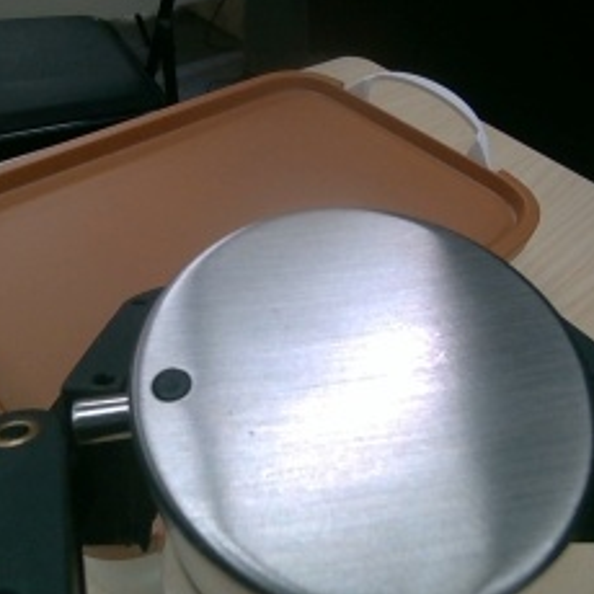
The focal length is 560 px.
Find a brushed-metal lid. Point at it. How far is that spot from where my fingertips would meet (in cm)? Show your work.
Where the fingertips would meet: at (321, 326), depth ~ 11.4 cm
Brushed-metal lid: at (362, 419), depth ~ 6.8 cm
Ahead = object depth - fingertip depth = 6.8 - 11.4 = -4.6 cm
Right of the fingertips ~ 0.1 cm
Down from the fingertips ~ 0.8 cm
Distance = sqrt(ahead**2 + right**2 + down**2) = sqrt((-4.6)**2 + 0.1**2 + 0.8**2) = 4.7 cm
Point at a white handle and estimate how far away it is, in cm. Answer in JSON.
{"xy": [360, 89], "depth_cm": 32.5}
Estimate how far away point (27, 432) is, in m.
0.073
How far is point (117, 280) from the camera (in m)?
0.219
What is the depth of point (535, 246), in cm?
40.5
